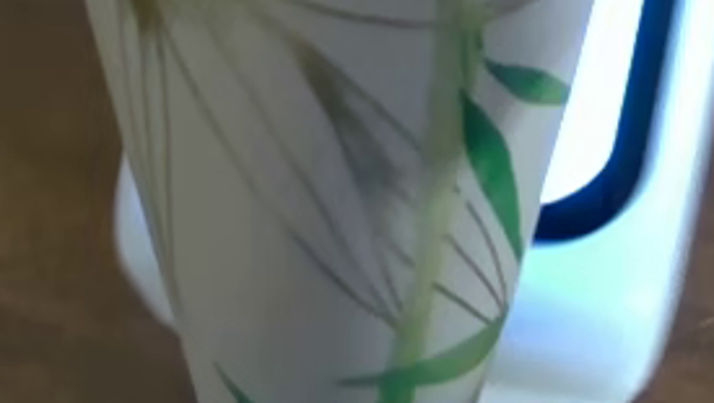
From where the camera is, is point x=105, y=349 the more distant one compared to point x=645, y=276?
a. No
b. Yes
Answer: b
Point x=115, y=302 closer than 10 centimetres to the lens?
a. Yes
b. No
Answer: b
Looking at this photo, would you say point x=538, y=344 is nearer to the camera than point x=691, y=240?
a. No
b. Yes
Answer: b
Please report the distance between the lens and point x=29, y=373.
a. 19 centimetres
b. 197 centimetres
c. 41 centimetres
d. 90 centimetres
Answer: a
